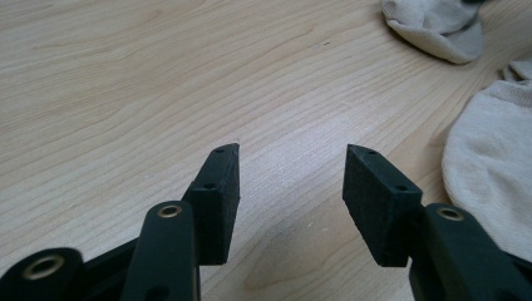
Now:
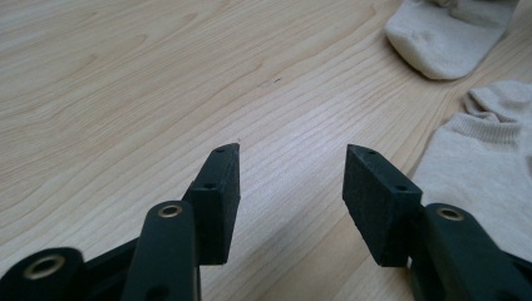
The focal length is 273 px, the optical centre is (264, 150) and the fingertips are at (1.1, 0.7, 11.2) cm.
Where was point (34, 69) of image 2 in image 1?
[108, 18]
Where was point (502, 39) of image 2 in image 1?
out of view
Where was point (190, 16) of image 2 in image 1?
out of view
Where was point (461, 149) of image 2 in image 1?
[498, 111]
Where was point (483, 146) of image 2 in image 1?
[520, 109]
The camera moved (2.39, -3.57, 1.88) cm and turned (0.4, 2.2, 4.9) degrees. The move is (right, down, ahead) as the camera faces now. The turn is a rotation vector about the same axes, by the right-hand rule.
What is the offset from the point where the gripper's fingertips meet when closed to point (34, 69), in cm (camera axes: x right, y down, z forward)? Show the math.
Match in image 1: (108, 18)
Lens distortion: small
Without the rotation = (108, 18) rotated by (-0.4, -2.2, -4.9) degrees = (83, 32)
Disparity in x = 83 - 34 = 49 px
Pixels from centre = 83 - 264 = -181 px
Depth = (focal length * move right - pixels from centre * move ahead) / disparity = (273 * 2.39 - (-181) * 1.88) / 49 = (652.47 - (-340.28)) / 49 = 992.75 / 49 = 20.3 cm
Right of the camera ≈ -17.4 cm
Down from the camera ≈ -6.0 cm
From the fingertips = (right, down, depth) - fingertips = (-17.4, -6.0, 20.3) - (1.1, 0.7, 11.2) = (-18.5, -6.7, 9.1) cm
Between the fingers? no
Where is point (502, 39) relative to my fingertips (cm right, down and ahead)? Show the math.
Match in image 1: out of view, so can't triangulate
Depth by eye ≈ 22.1 cm
Right of the camera ≈ 19.5 cm
Down from the camera ≈ -9.1 cm
From the fingertips = (right, down, depth) - fingertips = (19.5, -9.1, 22.1) - (1.1, 0.7, 11.2) = (18.4, -9.8, 10.9) cm
Between the fingers? no
